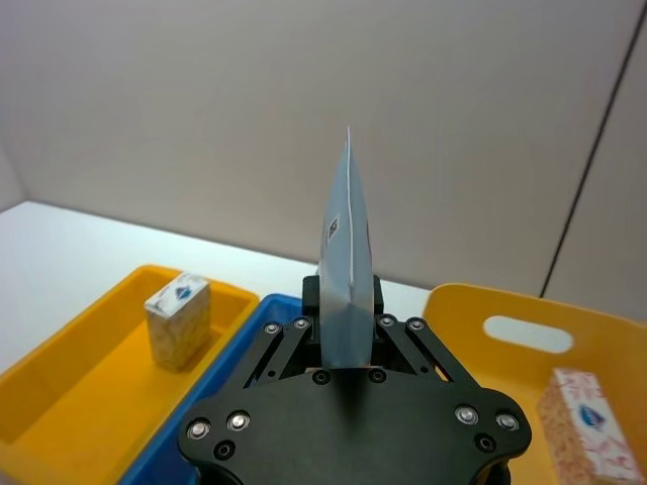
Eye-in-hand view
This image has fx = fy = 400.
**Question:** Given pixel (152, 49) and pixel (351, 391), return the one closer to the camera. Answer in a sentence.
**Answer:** Measured from the camera, the closer of pixel (152, 49) and pixel (351, 391) is pixel (351, 391).

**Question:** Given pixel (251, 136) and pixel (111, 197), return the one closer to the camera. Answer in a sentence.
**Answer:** Measured from the camera, the closer of pixel (251, 136) and pixel (111, 197) is pixel (251, 136).

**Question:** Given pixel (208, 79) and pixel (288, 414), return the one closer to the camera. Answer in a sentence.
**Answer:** Measured from the camera, the closer of pixel (208, 79) and pixel (288, 414) is pixel (288, 414).

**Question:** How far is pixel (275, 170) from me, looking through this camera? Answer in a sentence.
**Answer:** Relative to the camera, pixel (275, 170) sits at a depth of 55.8 centimeters.

